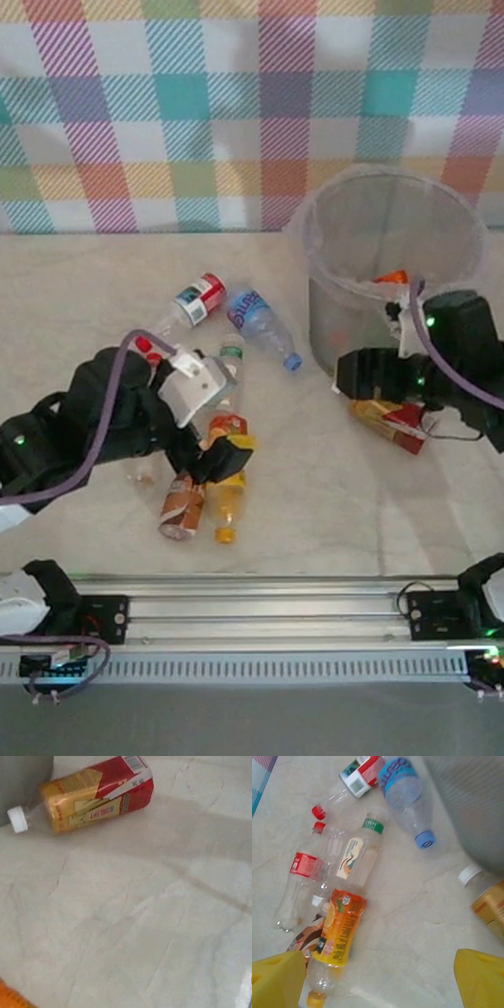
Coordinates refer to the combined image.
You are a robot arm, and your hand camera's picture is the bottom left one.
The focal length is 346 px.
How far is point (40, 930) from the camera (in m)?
0.377
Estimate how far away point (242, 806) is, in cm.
47.8
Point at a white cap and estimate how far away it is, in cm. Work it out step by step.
Position in the image: (17, 819)
Opposite edges: (14, 808), (22, 831)
Span in the image = √((22 - 14)² + (831 - 808)²) = 24 px
Actual span ≈ 2.9 cm
Distance = focal length × actual span / span in the image = 346 × 2.9 / 24 = 41.8 cm
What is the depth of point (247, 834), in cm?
45.2
